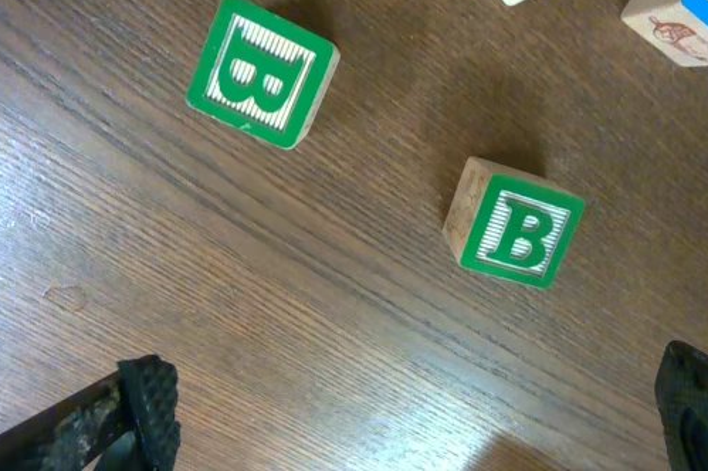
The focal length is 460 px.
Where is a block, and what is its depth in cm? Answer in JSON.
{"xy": [512, 217], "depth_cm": 13.3}
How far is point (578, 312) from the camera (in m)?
0.18
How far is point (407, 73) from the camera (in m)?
0.15
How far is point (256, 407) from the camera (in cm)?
17.9
